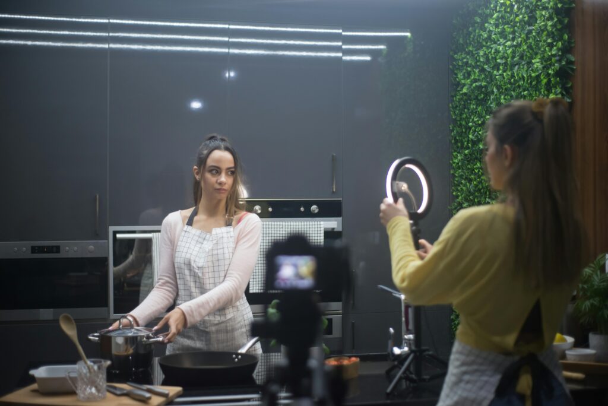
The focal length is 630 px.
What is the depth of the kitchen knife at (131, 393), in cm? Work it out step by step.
Opposite edges: (106, 387), (151, 398)
Physical size parallel to the image plane ≈ 11.2 cm
Size in the image = √((151 − 106)² + (398 − 387)²) = 46 px
Depth = focal length × physical size ÷ size in the image = 630 × 11.2 ÷ 46 = 153.4 cm
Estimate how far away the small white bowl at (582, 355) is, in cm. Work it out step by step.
Opposite edges: (565, 354), (596, 355)
Physical size parallel to the image plane ≈ 9.1 cm
Size in the image = √((596 − 565)² + (355 − 354)²) = 31 px
Depth = focal length × physical size ÷ size in the image = 630 × 9.1 ÷ 31 = 184.9 cm
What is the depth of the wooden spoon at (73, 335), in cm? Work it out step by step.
Opposite edges: (59, 317), (92, 369)
Physical size parallel to the image plane ≈ 15.3 cm
Size in the image = √((92 − 59)² + (369 − 317)²) = 62 px
Depth = focal length × physical size ÷ size in the image = 630 × 15.3 ÷ 62 = 155.5 cm
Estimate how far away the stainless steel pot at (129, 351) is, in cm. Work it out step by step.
Opposite edges: (87, 337), (162, 337)
Physical size parallel to the image plane ≈ 20.7 cm
Size in the image = 162 − 87 = 75 px
Depth = focal length × physical size ÷ size in the image = 630 × 20.7 ÷ 75 = 173.9 cm
